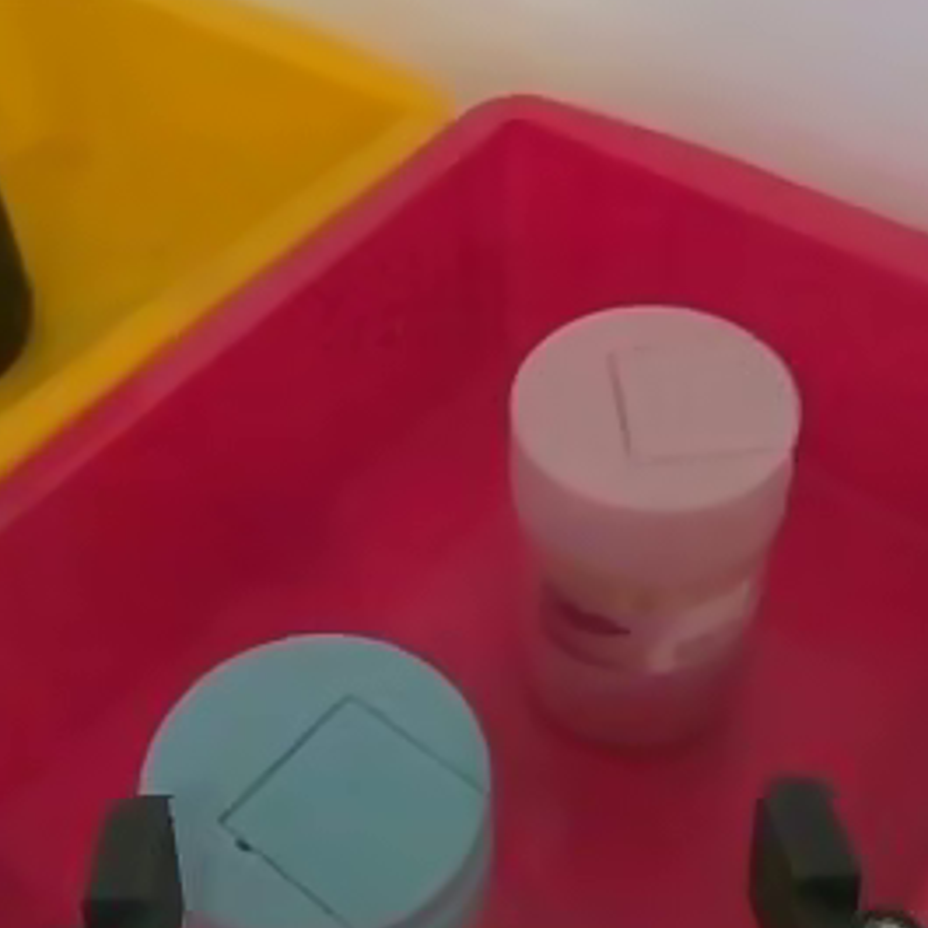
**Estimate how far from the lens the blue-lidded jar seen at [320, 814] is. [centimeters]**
I'd say 19.0 centimeters.

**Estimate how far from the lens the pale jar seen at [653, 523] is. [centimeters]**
I'd say 22.7 centimeters.

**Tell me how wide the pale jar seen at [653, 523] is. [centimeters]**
Maybe 4.4 centimeters.

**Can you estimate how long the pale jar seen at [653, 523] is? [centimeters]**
Best guess, 8.7 centimeters.

